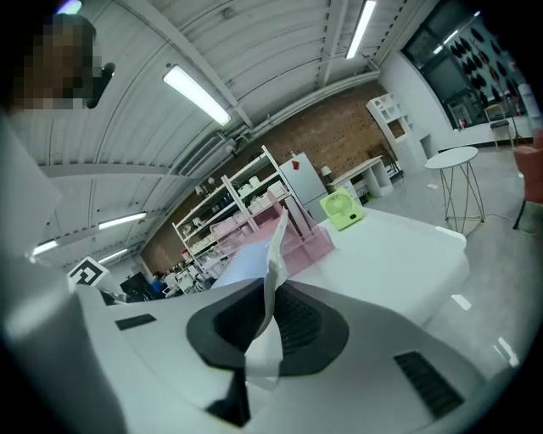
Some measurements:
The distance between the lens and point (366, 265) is 0.253 m.
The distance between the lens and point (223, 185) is 2.438 m.
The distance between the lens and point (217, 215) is 2.629 m.
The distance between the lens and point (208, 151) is 2.285 m.
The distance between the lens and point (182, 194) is 3.360 m.
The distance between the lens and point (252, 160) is 2.301 m.
